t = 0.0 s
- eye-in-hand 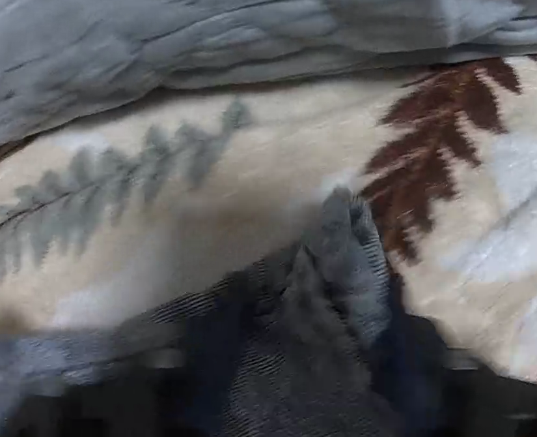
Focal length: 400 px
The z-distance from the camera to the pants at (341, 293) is 0.121 metres.
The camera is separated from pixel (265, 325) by 0.125 metres.
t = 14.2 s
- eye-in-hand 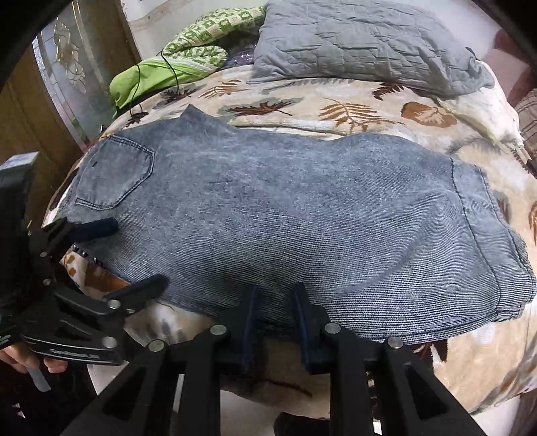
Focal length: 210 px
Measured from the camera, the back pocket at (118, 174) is 0.213 metres away.
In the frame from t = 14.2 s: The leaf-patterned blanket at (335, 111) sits 0.268 metres from the camera.
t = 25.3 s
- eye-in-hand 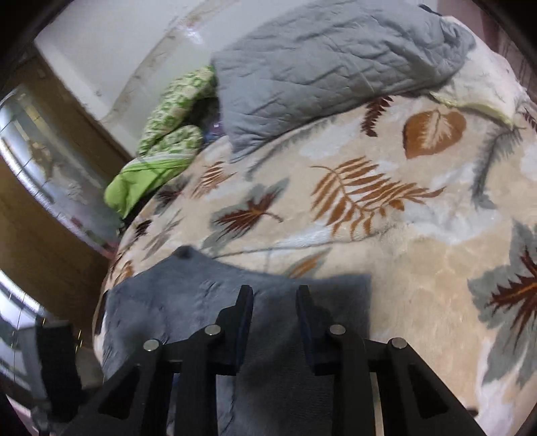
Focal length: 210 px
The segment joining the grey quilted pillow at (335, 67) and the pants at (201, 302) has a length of 0.441 metres.
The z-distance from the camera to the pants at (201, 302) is 0.220 metres.
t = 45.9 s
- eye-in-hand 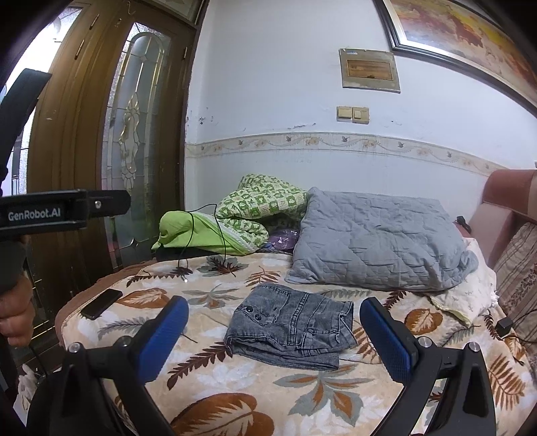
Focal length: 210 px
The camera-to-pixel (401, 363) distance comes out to 0.061 metres.
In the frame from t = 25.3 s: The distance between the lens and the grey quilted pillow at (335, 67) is 0.271 metres.
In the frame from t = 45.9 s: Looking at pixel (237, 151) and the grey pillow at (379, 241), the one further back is pixel (237, 151).
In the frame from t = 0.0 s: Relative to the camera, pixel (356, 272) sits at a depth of 0.122 metres.
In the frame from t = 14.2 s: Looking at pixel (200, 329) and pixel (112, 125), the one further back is pixel (112, 125).
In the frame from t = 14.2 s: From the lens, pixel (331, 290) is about 0.118 metres away.
